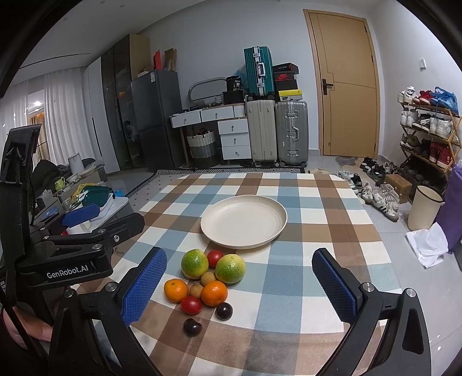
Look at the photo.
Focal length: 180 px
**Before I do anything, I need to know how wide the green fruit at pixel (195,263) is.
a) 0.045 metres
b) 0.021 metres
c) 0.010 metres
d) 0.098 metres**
a)

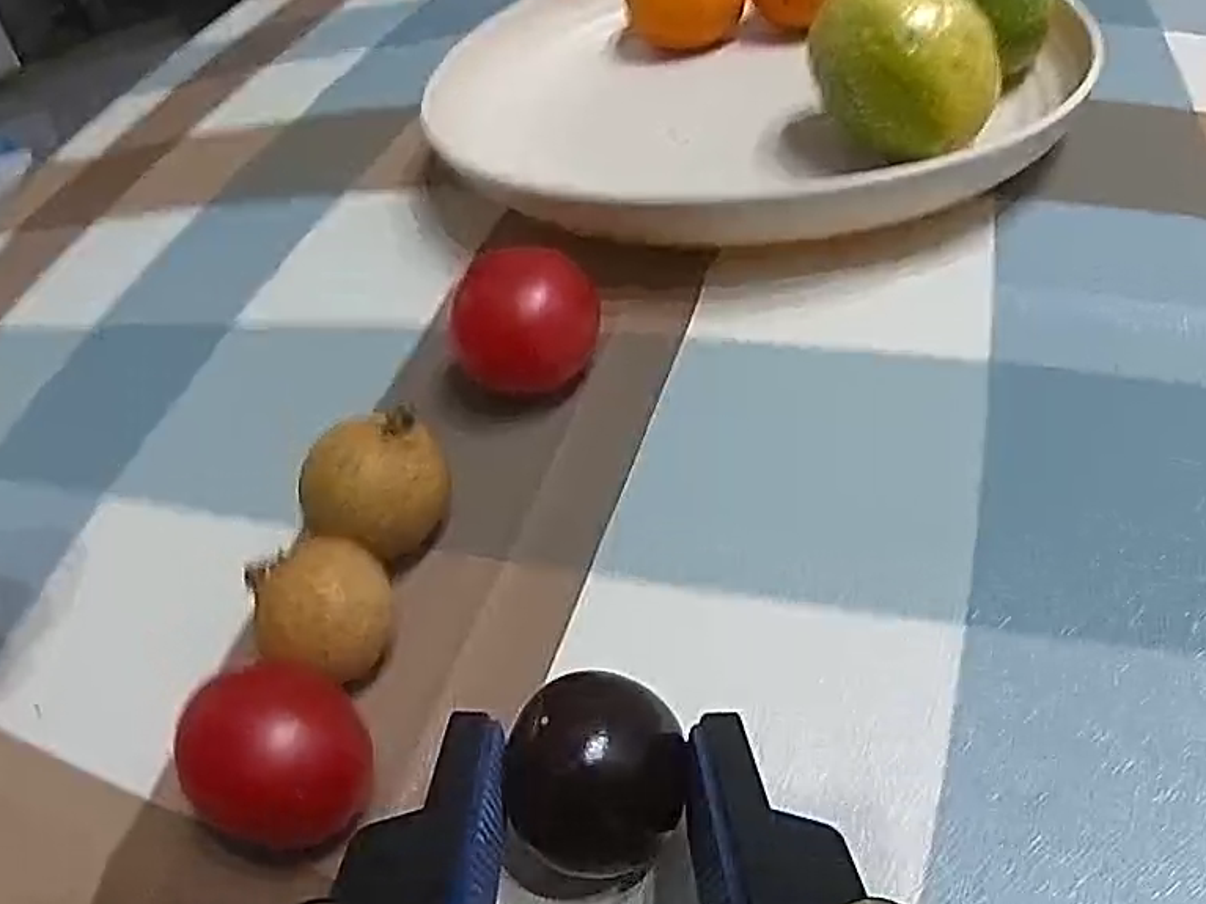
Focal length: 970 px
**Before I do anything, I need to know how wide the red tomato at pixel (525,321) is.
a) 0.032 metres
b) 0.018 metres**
a)

